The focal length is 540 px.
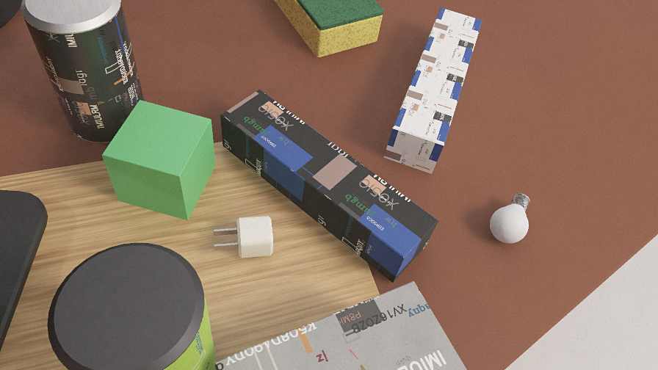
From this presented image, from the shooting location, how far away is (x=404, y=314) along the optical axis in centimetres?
31.8

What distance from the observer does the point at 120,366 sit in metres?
0.246

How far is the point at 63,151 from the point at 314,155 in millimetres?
212

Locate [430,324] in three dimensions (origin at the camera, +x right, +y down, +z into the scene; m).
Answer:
(0.060, 0.082, 0.316)

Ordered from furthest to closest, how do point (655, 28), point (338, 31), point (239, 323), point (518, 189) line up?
point (655, 28) → point (338, 31) → point (518, 189) → point (239, 323)

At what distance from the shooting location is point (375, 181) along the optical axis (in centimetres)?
41.3

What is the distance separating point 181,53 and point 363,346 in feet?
1.182

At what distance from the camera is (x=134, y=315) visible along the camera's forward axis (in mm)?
260

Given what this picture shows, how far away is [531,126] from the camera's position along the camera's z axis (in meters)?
0.527

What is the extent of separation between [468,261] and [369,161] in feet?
0.403

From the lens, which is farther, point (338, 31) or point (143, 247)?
point (338, 31)

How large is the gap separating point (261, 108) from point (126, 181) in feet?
0.400

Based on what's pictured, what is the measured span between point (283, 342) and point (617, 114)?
1.440 ft

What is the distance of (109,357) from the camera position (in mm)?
248

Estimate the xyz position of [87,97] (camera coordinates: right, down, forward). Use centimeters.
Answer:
(-18.4, -6.7, 41.1)

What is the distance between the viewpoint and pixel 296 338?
302 millimetres

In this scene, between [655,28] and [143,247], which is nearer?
[143,247]

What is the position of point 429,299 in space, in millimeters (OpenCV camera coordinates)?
(76, 86, 405)

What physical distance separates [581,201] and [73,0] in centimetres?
44.1

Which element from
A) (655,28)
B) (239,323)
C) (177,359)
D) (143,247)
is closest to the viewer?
(177,359)

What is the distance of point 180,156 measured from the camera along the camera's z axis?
38.5cm

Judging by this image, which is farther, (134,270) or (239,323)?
(239,323)

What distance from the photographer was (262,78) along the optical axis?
20.72 inches
